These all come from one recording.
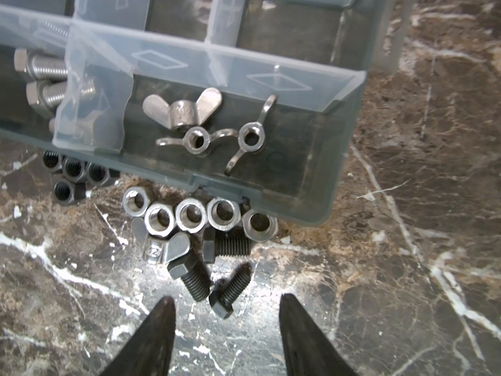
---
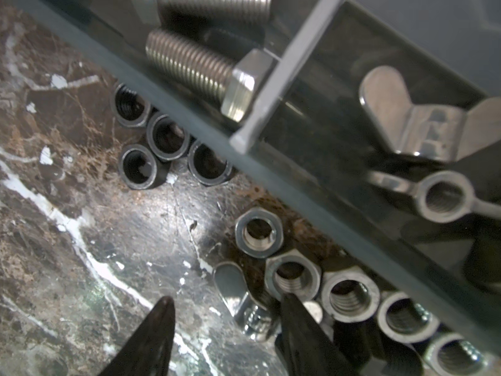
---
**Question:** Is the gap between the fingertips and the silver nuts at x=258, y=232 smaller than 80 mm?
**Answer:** Yes

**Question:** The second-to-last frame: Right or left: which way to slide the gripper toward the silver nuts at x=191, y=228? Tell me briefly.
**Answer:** Confirmed: left.

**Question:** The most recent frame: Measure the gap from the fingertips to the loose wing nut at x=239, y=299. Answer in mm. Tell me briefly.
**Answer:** About 9 mm.

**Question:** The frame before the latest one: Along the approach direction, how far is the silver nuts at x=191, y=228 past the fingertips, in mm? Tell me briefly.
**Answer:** 63 mm from the fingertips.

